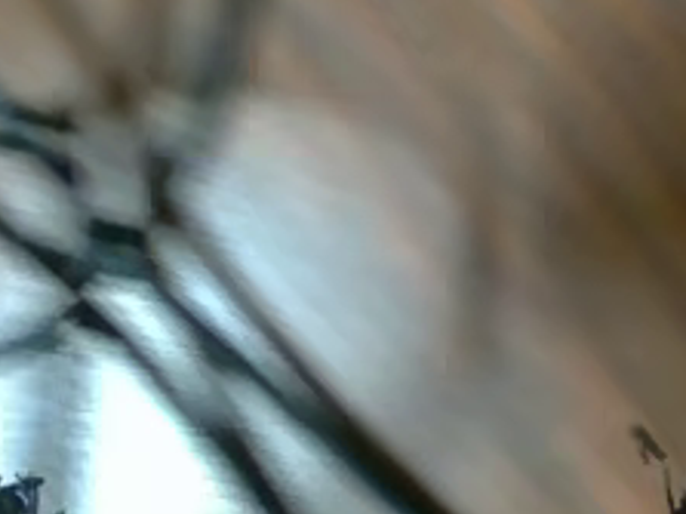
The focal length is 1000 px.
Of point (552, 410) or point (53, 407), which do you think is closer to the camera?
point (552, 410)

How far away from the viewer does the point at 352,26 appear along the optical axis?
16.1cm

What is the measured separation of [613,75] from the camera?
152 mm

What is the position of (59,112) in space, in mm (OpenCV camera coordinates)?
(-50, -26, 176)

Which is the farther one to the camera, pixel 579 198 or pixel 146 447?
pixel 146 447

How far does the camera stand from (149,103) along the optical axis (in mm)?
172

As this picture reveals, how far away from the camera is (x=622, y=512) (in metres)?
0.16

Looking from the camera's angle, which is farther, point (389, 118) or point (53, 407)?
point (53, 407)

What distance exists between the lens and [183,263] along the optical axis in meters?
0.17

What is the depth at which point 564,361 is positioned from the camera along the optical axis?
160 mm

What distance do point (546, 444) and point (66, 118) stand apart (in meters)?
0.10

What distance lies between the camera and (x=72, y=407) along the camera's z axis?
0.603 ft

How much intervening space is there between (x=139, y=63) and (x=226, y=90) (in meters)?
0.02

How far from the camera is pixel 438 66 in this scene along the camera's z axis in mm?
158

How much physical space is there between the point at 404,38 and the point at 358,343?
5.1 centimetres

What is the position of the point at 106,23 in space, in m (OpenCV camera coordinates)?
(-0.041, -0.041, 0.171)

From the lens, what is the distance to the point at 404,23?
159 millimetres

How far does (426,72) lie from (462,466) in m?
0.07

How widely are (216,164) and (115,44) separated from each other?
1.09 inches

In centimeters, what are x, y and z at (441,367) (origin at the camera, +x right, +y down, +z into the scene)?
(1.6, 1.8, 16.6)
